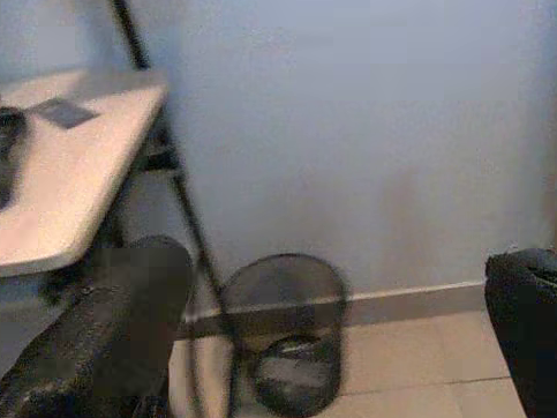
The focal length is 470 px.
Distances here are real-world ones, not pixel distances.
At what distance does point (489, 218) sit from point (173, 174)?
0.597 metres

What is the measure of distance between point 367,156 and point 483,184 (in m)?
0.230

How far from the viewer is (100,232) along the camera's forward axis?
47.8cm

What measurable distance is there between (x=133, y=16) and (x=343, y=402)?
0.774m

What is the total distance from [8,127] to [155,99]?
0.559ft

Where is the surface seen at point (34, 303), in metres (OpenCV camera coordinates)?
(-0.219, 0.085, 0.431)

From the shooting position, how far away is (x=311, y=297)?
3.321 feet

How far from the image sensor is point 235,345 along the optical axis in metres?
1.034

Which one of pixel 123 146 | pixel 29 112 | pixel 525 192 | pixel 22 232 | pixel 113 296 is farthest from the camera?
pixel 525 192

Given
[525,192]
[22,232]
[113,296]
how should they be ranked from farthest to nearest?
[525,192] > [22,232] > [113,296]

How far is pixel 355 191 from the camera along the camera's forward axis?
864mm

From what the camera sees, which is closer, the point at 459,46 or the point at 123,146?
the point at 123,146

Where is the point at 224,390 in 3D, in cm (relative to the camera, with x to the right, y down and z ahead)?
(-11.0, 37.1, 95.3)

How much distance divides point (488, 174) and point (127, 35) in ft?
2.103

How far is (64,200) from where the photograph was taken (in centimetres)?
45.9

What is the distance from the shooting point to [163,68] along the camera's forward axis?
0.740 m

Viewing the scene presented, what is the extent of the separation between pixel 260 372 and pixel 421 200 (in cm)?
48.5

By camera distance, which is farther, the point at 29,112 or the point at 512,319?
the point at 29,112

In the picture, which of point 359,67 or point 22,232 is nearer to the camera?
point 22,232

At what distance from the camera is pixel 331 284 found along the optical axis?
993 millimetres

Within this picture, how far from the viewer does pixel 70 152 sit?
538 mm

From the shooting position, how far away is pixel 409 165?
2.746 ft

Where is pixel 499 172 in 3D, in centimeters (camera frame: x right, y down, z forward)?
(40.4, -6.6, 84.7)
